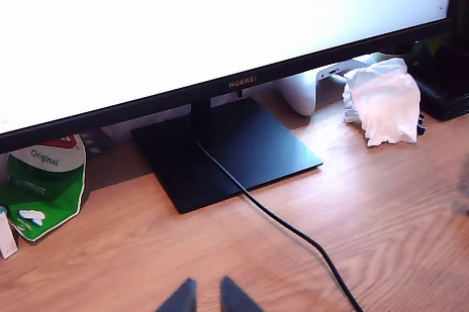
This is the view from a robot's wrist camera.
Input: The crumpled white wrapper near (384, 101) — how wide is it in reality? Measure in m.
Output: 0.093 m wide.
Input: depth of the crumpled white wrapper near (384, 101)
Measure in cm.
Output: It's about 57.4 cm away.
